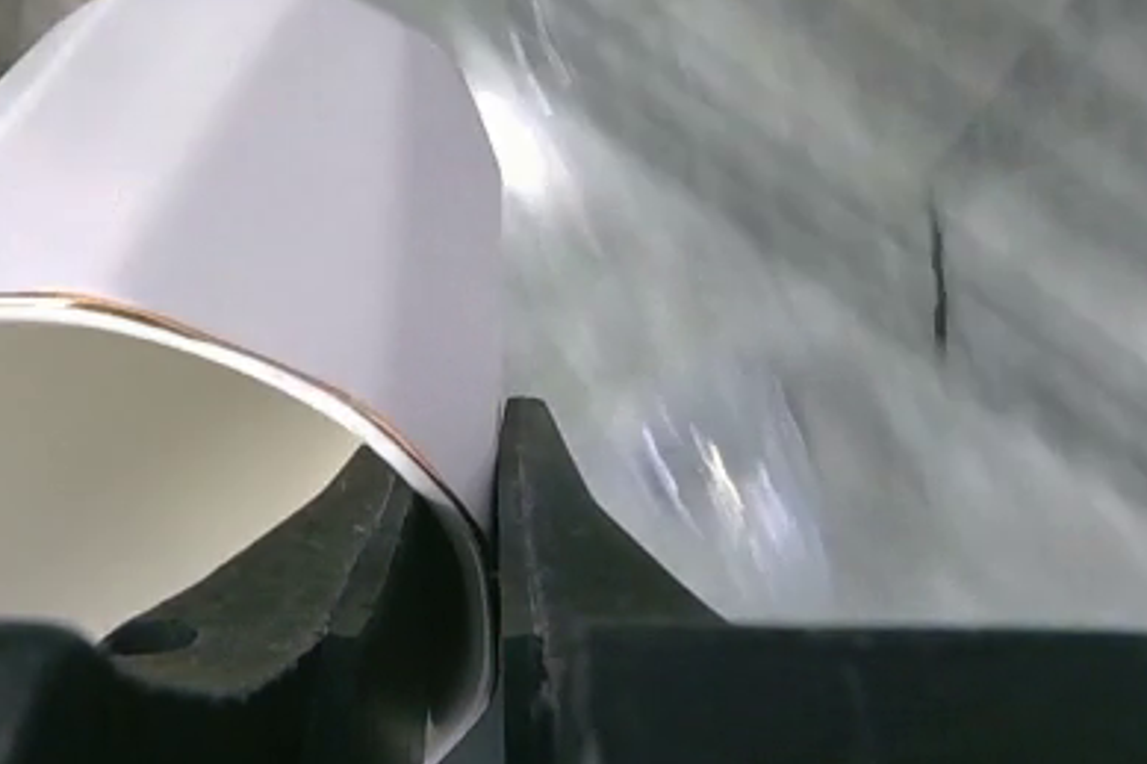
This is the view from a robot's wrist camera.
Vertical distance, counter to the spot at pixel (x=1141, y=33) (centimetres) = 0.0
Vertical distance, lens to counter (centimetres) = 40.3
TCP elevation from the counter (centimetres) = 27.0
